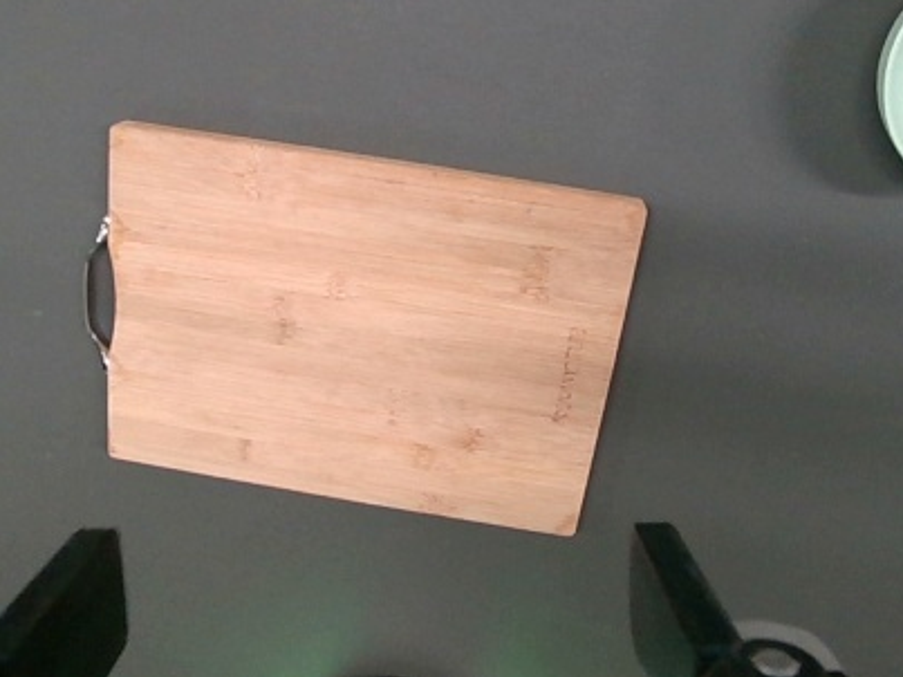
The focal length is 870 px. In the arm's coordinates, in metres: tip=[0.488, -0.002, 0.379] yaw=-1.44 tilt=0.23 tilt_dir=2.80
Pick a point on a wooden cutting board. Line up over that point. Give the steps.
Wooden cutting board: pixel (379, 332)
Where the gripper would land: (483, 175)
Gap right in the image ≈ -0.067 m
Gap up in the image ≈ -0.103 m
Image right, in the arm's axes = (cos(yaw), sin(yaw)) = (cos(-1.44), sin(-1.44)) = (0.130, -0.991)
Image up, in the arm's axes = (-sin(yaw), cos(yaw)) = (0.991, 0.130)
Move = gap right × image right + gap up × image up = -0.067 × (0.130, -0.991) + (-0.103) × (0.991, 0.130) = (-0.111, 0.053) m
Target = tip + move = (0.488, -0.002) + (-0.111, 0.053) = (0.377, 0.051) m
Distance to move = √((-0.111)² + 0.053²) = 0.123 m
Already lined up (within 0.02 m)? 0.123 ≥ 0.02, so no
